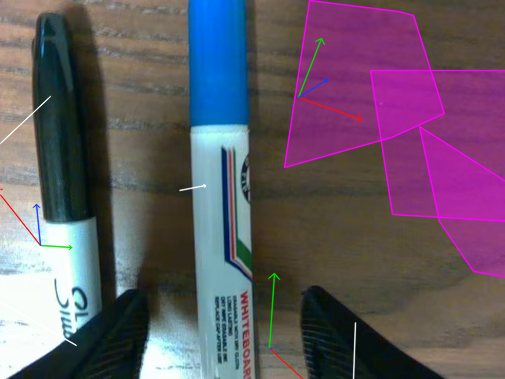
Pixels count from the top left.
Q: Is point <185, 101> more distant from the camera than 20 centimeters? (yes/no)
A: no
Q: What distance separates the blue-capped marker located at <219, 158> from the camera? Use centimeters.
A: 8.2 centimeters
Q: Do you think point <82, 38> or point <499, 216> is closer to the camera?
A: point <82, 38>
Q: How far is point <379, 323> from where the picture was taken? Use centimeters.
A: 11.2 centimeters
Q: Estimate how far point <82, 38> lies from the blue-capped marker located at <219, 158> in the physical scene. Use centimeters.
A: 5.0 centimeters
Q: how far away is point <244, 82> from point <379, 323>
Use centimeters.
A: 8.5 centimeters
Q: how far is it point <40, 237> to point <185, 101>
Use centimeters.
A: 5.6 centimeters
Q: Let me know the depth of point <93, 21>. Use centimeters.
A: 8.7 centimeters
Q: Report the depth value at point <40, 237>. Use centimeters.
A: 9.1 centimeters
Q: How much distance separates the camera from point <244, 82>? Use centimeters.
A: 8.5 centimeters
